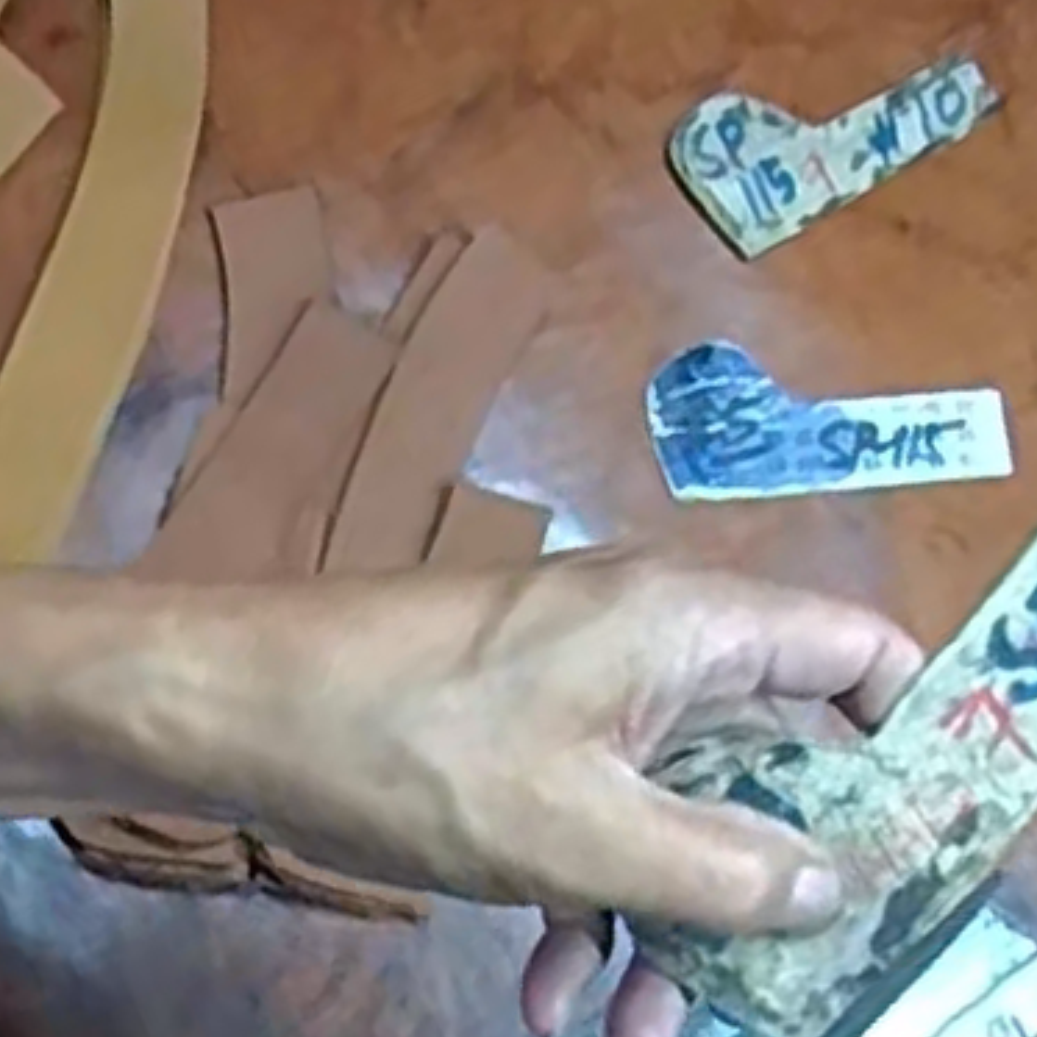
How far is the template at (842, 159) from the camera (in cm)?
56.6
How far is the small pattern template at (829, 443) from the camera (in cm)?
54.4
